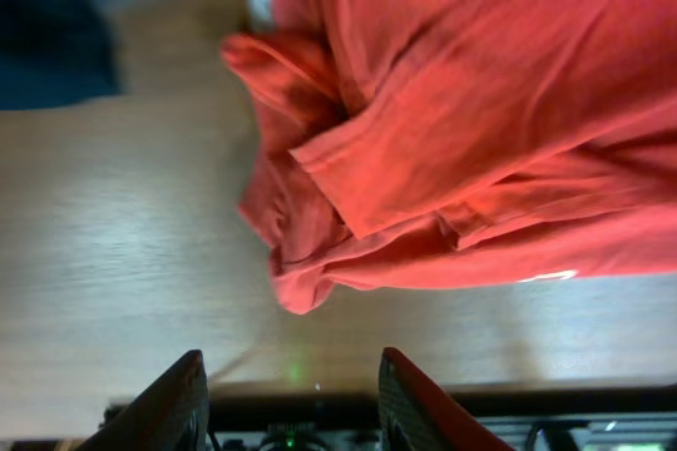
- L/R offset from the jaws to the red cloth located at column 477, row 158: 9.4cm right
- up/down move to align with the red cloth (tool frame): 1.2cm up
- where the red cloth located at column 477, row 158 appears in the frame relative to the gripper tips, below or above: above
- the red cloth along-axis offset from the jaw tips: 13.2cm
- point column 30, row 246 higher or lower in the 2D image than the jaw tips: higher
